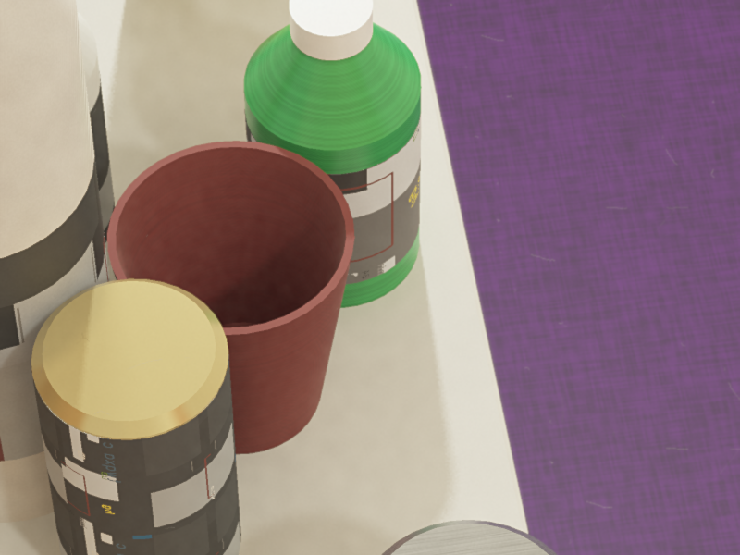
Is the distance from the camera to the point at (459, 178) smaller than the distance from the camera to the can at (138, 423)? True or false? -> False
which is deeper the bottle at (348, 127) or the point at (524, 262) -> The point at (524, 262)
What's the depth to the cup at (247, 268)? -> 114.7 cm
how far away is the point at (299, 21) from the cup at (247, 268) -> 11.1 cm
